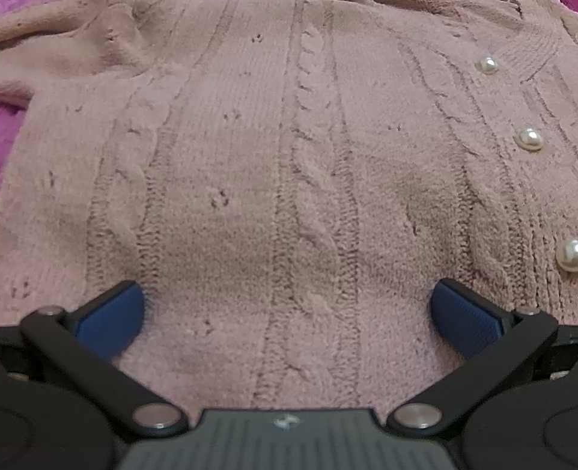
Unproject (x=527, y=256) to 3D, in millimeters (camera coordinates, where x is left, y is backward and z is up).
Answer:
(-83, -140, -10)

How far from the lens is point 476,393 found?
6.6cm

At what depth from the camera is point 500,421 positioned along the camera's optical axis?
58mm

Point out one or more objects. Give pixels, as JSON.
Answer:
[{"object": "dusty-pink cable-knit cardigan", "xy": [282, 145]}]

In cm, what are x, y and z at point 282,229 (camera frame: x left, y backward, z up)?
(0.2, -14.9, 0.2)

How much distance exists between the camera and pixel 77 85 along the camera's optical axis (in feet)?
0.689

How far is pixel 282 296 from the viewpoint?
135 millimetres

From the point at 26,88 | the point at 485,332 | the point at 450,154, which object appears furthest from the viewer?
the point at 26,88

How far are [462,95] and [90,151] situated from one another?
17.8 centimetres

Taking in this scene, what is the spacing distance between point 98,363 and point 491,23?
331 millimetres

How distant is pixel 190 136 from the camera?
179 mm

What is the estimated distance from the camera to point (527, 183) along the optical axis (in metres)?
0.162

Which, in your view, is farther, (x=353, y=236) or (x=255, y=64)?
(x=255, y=64)

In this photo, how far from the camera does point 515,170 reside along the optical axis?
16.8 centimetres

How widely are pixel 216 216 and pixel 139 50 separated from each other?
0.151 metres

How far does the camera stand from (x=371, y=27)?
0.880 ft

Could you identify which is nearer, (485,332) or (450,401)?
(450,401)

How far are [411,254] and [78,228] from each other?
0.378 feet
